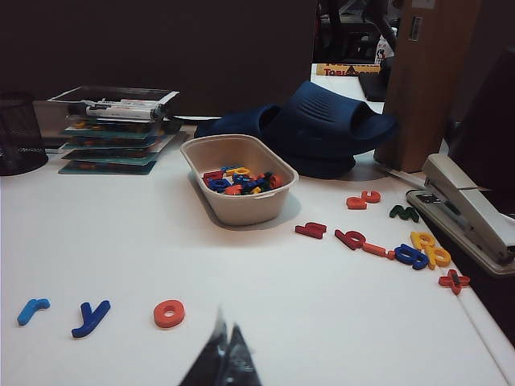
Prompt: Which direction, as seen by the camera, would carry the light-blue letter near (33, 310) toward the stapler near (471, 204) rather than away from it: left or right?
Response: right

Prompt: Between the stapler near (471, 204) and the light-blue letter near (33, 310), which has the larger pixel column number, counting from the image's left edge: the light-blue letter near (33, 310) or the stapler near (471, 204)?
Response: the stapler

